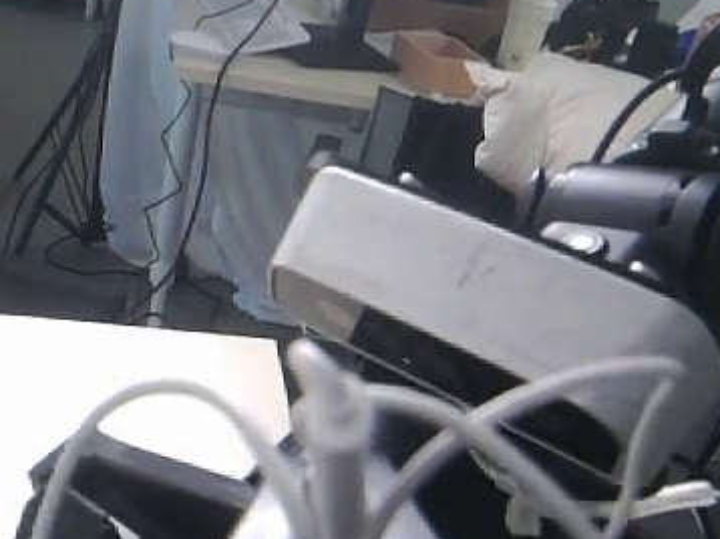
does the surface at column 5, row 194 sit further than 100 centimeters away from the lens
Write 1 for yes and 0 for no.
1
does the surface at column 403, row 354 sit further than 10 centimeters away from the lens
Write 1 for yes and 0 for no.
1
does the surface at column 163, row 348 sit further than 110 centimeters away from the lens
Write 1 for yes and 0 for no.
0
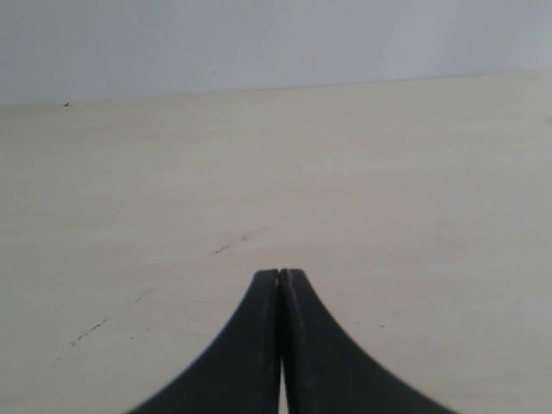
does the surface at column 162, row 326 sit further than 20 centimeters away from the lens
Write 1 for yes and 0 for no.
1
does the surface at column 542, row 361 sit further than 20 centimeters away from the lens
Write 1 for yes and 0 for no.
1
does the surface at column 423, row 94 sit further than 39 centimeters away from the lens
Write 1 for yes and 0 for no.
1
